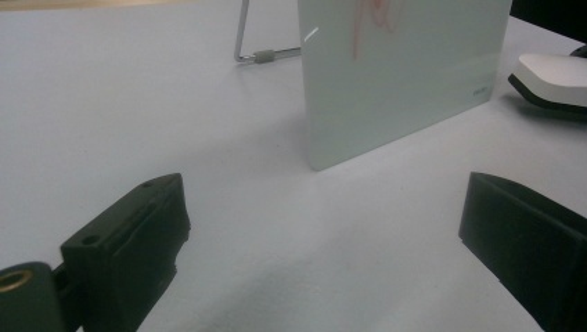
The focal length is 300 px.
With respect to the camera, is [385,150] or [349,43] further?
[385,150]

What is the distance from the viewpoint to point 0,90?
0.704 feet

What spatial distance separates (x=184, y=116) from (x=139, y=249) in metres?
0.170

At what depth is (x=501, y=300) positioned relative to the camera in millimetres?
148

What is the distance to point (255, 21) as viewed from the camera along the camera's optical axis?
1.179 ft

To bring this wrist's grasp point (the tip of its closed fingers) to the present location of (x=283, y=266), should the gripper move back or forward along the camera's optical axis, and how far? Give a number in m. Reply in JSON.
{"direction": "forward", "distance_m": 0.034}

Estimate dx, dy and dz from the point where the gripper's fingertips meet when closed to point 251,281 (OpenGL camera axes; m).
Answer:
(-0.029, -0.047, -0.027)

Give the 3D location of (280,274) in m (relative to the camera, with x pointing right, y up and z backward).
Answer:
(-0.006, -0.052, -0.145)

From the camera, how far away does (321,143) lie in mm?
189

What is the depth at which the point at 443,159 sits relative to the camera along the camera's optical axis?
0.220m

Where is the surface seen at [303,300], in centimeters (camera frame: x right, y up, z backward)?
(0.5, -6.2, -13.7)

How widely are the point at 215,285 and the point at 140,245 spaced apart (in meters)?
0.081

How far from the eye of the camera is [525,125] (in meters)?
0.267

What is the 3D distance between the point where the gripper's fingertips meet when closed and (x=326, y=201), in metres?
0.068

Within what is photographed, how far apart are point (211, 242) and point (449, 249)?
12.9 centimetres

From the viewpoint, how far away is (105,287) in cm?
5.8

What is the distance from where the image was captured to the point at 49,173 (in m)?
0.170

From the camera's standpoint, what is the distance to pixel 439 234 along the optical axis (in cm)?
17.2

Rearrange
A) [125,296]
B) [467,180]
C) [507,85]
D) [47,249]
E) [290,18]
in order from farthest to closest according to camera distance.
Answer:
[290,18] > [507,85] > [467,180] > [47,249] > [125,296]

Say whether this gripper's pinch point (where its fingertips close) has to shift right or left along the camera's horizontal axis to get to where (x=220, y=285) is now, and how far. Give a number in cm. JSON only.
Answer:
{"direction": "left", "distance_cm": 4.3}

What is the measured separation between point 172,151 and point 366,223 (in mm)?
129

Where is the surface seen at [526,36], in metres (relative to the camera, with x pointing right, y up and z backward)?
(0.350, 0.195, -0.448)

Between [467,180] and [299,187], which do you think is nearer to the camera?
[299,187]

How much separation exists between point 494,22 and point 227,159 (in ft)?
0.808

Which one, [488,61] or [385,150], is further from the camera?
[488,61]

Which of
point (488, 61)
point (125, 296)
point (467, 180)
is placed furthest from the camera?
point (488, 61)

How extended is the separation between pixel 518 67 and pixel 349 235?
0.244m
